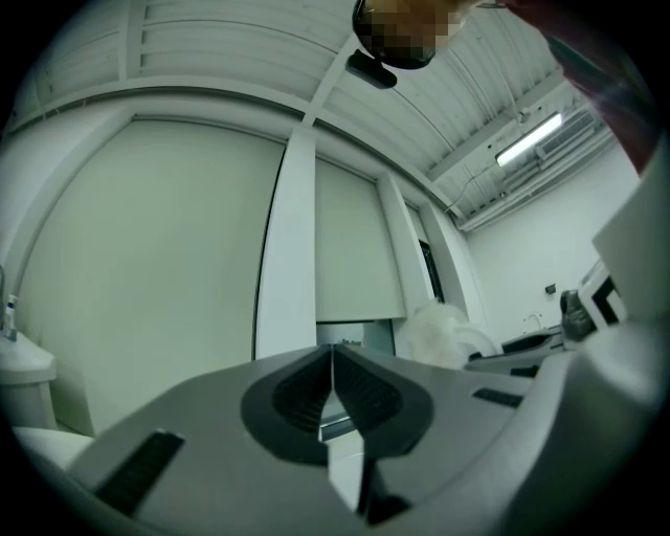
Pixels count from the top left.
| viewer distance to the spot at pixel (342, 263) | 1.1 metres. |
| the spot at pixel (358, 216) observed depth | 1.4 metres. |
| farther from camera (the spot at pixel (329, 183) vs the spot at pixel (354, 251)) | The spot at pixel (329, 183). |
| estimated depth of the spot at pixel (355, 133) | 1.4 metres. |
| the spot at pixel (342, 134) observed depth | 1.5 metres. |
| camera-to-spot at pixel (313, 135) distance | 1.3 metres. |
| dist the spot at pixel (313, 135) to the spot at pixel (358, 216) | 0.9 metres. |
